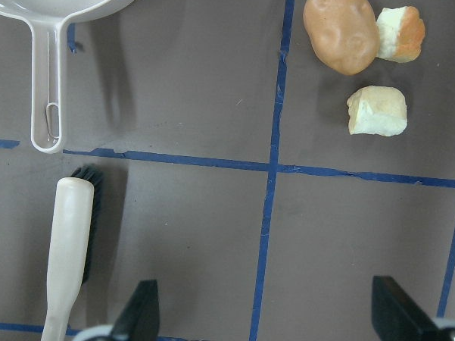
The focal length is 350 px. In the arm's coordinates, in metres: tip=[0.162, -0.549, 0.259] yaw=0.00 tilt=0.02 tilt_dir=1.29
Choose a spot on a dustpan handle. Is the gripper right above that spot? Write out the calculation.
Dustpan handle: at (48, 54)
Where the gripper would land: (245, 187)
Offset right in the image: about -0.189 m
Offset up in the image: about 0.145 m
Image right, in the arm's axes = (cos(yaw), sin(yaw)) = (cos(0.00), sin(0.00)) = (1.000, 0.000)
Image up, in the arm's axes = (-sin(yaw), cos(yaw)) = (0.000, 1.000)
Move = offset right * image right + offset up * image up = -0.189 * (1.000, 0.000) + 0.145 * (0.000, 1.000) = (-0.189, 0.145) m
Goal = tip + move = (0.162, -0.549) + (-0.189, 0.145) = (-0.027, -0.404) m
Length of the move = sqrt((-0.189)^2 + 0.145^2) = 0.238 m
Lined up (within 0.02 m)? 0.238 >= 0.02, so no
